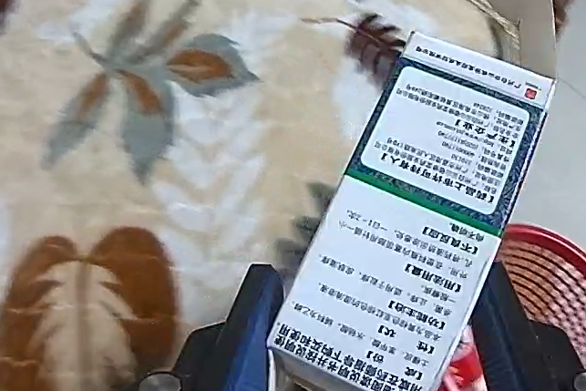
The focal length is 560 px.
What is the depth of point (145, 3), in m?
0.41
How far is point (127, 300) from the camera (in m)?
0.27
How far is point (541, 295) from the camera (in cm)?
55.3
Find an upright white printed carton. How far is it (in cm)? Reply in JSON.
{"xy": [427, 221], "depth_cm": 10.6}
